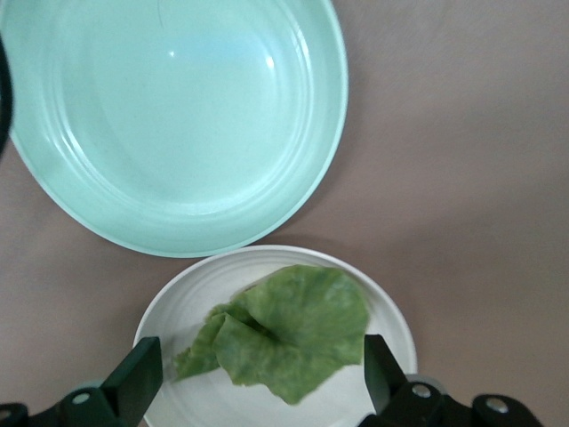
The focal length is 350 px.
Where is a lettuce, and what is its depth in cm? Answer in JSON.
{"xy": [289, 333], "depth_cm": 22.7}
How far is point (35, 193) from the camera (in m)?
0.229
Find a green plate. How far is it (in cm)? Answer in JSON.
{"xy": [170, 116], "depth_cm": 20.8}
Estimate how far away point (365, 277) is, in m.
0.208
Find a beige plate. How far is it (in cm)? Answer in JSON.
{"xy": [382, 311], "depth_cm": 22.1}
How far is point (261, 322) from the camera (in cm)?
22.5
